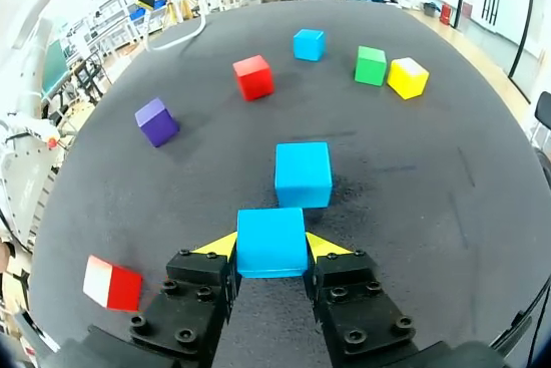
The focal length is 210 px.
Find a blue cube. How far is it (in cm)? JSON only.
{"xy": [270, 241], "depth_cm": 8.8}
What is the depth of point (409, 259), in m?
0.101
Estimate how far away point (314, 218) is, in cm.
12.7
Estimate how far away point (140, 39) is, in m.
3.148
